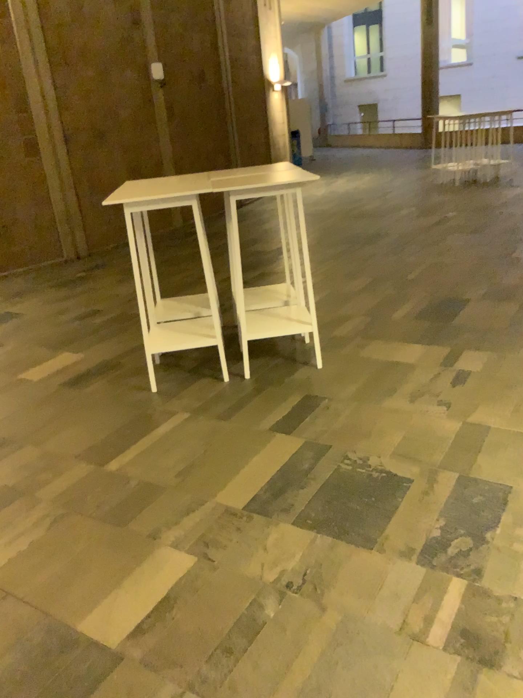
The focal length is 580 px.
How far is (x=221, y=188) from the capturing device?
333 cm

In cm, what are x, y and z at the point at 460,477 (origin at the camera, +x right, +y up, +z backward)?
(84, -57, -246)

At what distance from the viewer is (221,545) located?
7.29 feet

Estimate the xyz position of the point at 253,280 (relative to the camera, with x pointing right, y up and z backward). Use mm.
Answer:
(-56, 487, -4695)

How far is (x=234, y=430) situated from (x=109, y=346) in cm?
177

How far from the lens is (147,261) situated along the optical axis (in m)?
3.88

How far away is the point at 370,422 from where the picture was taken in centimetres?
297

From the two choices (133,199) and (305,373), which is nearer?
(133,199)

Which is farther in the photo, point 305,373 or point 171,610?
point 305,373

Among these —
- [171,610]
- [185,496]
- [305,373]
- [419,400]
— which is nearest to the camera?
[171,610]

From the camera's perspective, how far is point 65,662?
1807mm

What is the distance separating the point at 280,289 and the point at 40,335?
205 cm

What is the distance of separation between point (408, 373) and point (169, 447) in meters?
1.47

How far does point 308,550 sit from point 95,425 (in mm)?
1589

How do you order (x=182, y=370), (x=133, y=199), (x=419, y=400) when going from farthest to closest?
(x=182, y=370) > (x=133, y=199) > (x=419, y=400)

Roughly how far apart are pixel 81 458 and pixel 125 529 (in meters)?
0.69

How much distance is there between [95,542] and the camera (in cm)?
231

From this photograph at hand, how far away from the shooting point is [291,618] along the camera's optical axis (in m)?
1.86

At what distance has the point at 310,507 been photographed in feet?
7.81

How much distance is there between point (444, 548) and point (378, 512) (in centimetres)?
30

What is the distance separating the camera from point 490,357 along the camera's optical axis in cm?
352

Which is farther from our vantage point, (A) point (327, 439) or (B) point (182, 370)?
(B) point (182, 370)

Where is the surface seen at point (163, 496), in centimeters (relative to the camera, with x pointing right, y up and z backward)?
(-43, -68, -256)
